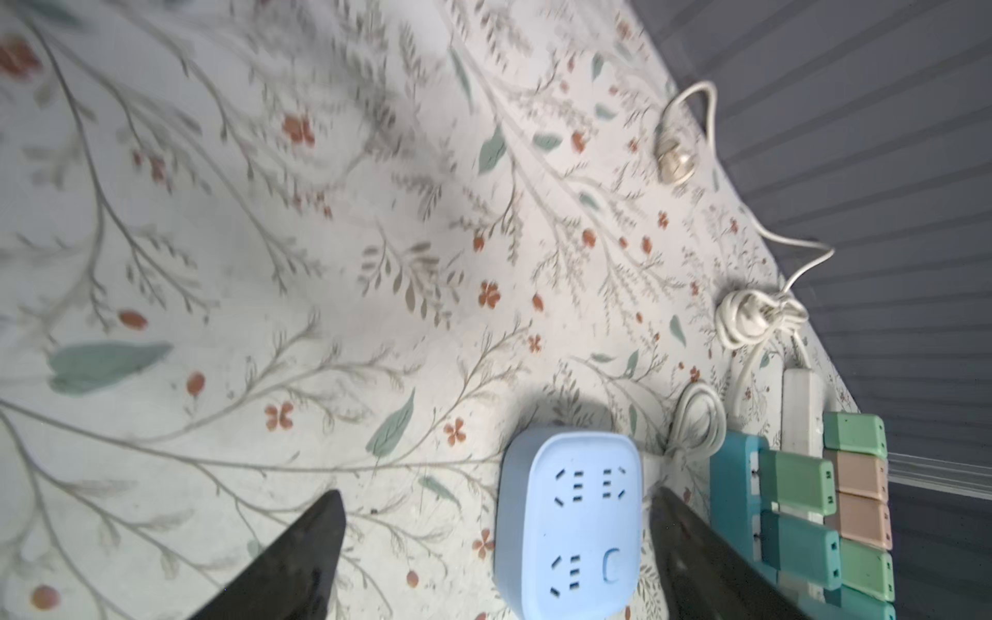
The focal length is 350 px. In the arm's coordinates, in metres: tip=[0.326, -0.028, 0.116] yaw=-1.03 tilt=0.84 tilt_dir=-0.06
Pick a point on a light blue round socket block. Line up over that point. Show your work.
Light blue round socket block: at (570, 479)
Spot straight below the gripper: (387, 452)
Gap right in the picture: about 0.098 m
Gap up in the picture: about -0.019 m
Picture right, in the arm's axes = (cos(yaw), sin(yaw)) = (cos(-1.03), sin(-1.03)) = (0.515, -0.857)
Picture up, in the arm's axes = (-sin(yaw), cos(yaw)) = (0.857, 0.515)
Move = gap right * picture right + gap up * picture up = 0.098 * (0.515, -0.857) + (-0.019) * (0.857, 0.515) = (0.034, -0.094) m
Goal = tip + move = (0.326, -0.028) + (0.034, -0.094) = (0.360, -0.122) m
Length of the move = sqrt(0.034^2 + (-0.094)^2) = 0.100 m
Lined up already (within 0.02 m)? 0.100 >= 0.02, so no
